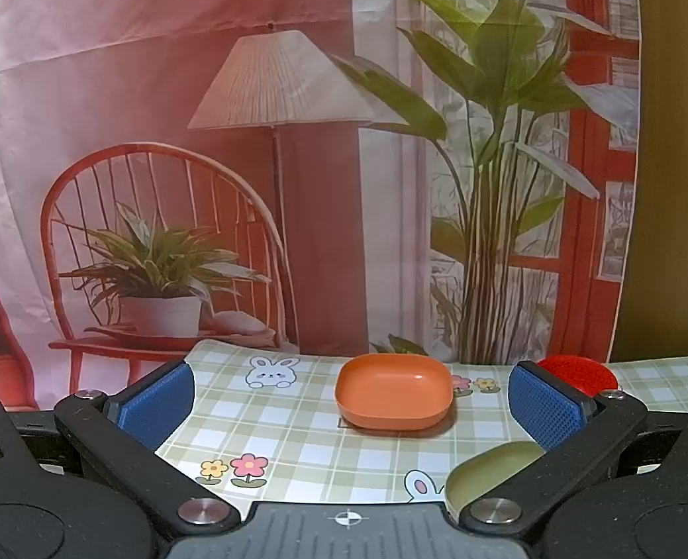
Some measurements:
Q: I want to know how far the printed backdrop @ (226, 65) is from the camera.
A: 23.2 inches
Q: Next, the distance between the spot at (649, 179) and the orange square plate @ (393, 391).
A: 19.1 inches
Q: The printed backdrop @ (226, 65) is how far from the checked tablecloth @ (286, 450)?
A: 19.1 inches
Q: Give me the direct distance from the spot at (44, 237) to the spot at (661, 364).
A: 40.2 inches
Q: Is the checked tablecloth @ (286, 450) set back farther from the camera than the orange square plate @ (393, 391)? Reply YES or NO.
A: NO
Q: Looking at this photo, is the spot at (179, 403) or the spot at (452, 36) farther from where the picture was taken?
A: The spot at (452, 36)
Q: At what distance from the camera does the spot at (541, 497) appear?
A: 2.5 inches
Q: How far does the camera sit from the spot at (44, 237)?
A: 27.8 inches
